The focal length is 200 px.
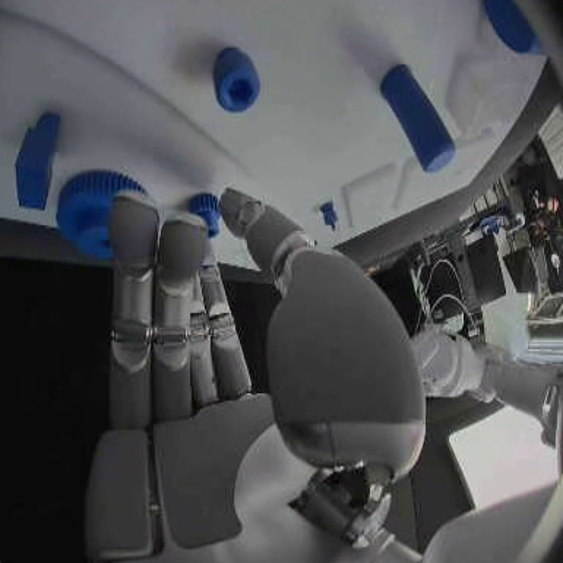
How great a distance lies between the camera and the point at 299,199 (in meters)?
0.163

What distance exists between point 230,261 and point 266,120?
18.3 centimetres

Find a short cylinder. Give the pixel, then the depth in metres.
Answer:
[236, 79], 0.044 metres

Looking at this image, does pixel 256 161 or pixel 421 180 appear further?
pixel 421 180

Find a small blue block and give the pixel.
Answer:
[37, 158]

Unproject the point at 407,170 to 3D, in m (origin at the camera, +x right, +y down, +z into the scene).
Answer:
(0.120, -0.081, 0.155)

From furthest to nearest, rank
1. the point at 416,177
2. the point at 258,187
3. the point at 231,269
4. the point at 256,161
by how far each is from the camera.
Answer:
the point at 231,269 → the point at 416,177 → the point at 258,187 → the point at 256,161

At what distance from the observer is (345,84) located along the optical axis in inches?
2.67

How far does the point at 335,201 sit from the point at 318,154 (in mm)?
78

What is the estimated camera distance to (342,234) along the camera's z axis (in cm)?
29.0

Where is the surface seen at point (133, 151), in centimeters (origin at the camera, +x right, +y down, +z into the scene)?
(-6.9, -5.1, 6.9)

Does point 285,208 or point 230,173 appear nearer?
point 230,173

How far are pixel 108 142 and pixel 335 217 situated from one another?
18.2 cm

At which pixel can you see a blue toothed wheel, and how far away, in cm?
(91,212), 7.0 cm

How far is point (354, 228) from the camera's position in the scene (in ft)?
0.912

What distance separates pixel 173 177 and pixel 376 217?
0.250 m

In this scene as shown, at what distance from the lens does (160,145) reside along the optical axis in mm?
74

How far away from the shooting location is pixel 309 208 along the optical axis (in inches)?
7.25

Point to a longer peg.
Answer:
[416,114]

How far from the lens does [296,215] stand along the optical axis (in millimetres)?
189

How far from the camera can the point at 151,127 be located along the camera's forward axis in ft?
0.209
